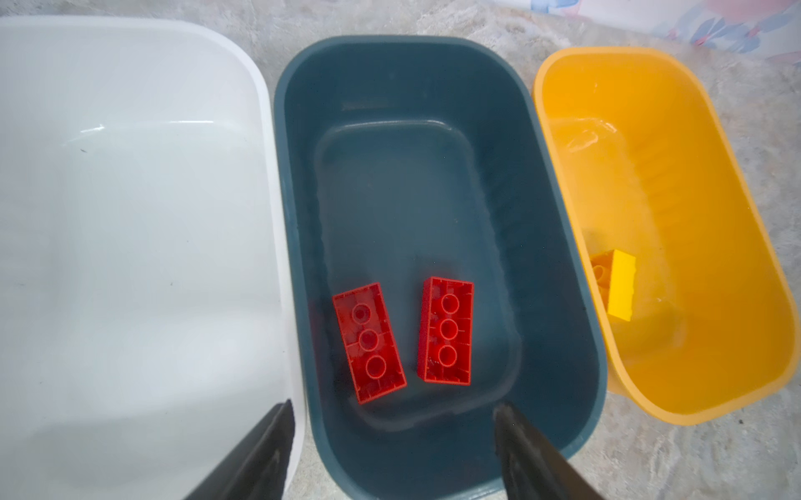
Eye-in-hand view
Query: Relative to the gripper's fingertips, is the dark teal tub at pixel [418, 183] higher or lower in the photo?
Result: The dark teal tub at pixel [418, 183] is higher in the photo.
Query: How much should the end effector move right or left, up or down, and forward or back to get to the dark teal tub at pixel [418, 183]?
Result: I can touch the dark teal tub at pixel [418, 183] with my fingertips by moving 0.9 in to the right, 1.3 in up and 6.7 in forward.
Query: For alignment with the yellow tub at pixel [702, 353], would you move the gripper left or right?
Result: Measured against the claw, the yellow tub at pixel [702, 353] lies right.
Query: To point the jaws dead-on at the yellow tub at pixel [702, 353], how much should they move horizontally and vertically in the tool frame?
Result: The alignment correction needed for the yellow tub at pixel [702, 353] in the gripper frame is 9.9 in to the right and 3.1 in down.
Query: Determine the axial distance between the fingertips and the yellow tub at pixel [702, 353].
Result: Ignoring sideways offset, the yellow tub at pixel [702, 353] is ahead of the fingertips along the gripper's pointing direction by 4.1 in.
